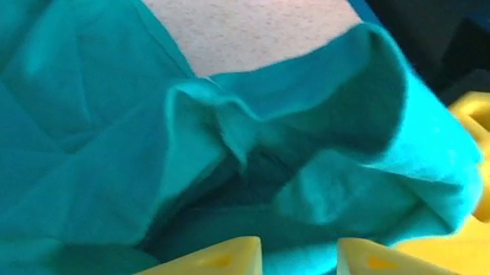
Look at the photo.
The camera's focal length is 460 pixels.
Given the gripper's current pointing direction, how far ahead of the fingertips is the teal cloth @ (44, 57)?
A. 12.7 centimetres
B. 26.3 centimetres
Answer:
B.
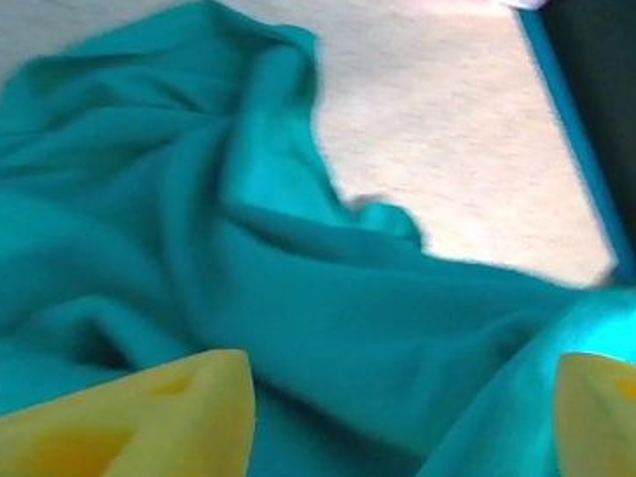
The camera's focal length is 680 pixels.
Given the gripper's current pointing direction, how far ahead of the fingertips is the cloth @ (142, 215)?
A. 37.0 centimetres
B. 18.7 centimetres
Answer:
B.
